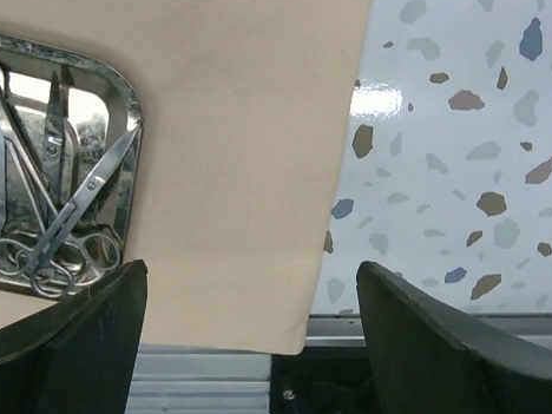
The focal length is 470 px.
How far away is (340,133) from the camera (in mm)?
274

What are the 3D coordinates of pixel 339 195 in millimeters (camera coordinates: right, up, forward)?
(39, 7, 294)

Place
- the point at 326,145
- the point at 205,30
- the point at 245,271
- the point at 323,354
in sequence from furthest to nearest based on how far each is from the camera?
the point at 323,354, the point at 245,271, the point at 326,145, the point at 205,30

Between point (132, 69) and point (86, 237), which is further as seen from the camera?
point (86, 237)

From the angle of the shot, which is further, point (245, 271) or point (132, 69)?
point (245, 271)

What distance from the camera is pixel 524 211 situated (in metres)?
0.307

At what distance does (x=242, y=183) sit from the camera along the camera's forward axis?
0.283 metres

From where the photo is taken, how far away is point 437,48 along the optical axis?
255 millimetres

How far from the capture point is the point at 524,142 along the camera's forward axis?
0.932ft

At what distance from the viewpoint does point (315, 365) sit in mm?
350

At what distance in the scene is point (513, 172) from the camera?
11.55 inches

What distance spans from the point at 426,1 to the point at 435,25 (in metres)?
0.013

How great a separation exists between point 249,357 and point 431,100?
223mm

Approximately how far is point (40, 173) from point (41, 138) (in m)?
0.022

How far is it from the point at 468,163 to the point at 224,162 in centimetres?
14.9

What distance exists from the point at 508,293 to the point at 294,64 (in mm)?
228

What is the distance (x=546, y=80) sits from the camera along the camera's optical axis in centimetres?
26.8

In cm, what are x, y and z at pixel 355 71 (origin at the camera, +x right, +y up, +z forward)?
(4.3, 7.4, 25.8)

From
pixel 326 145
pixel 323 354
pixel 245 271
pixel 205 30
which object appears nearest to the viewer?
pixel 205 30

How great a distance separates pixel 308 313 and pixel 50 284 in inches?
7.02

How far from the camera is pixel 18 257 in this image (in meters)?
0.290

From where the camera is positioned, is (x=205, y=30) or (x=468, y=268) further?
(x=468, y=268)

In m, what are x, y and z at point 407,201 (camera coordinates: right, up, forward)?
(0.083, 0.004, 0.299)
